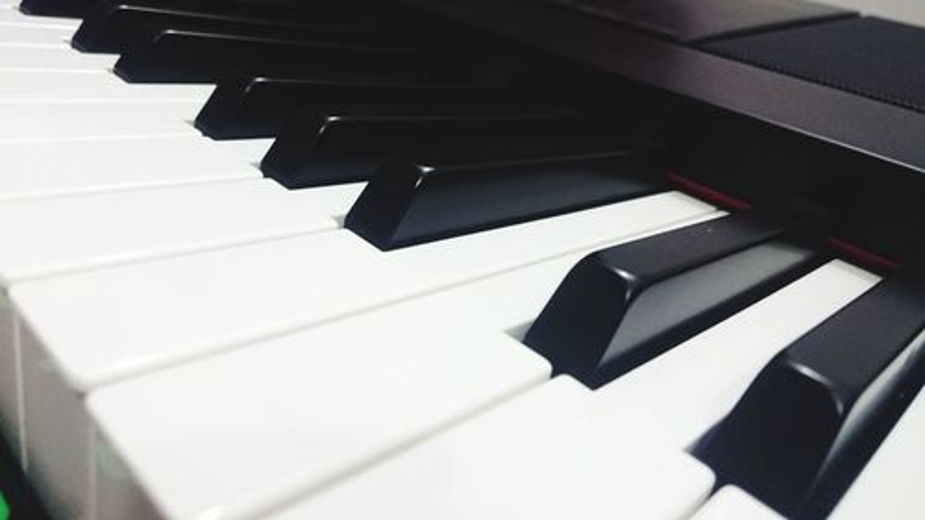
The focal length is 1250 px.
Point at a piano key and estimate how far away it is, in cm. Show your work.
Pixel: (256, 304)
Endpoints: (23, 365), (711, 210)
Size in pixels = √((711 − 23)² + (365 − 210)²) = 705 px
True size ≈ 9.5 cm
Depth = focal length × true size ÷ size in pixels = 1250 × 9.5 ÷ 705 = 16.8 cm
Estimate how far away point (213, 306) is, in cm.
16.7
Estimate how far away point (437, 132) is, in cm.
22.3
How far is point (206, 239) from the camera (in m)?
0.182
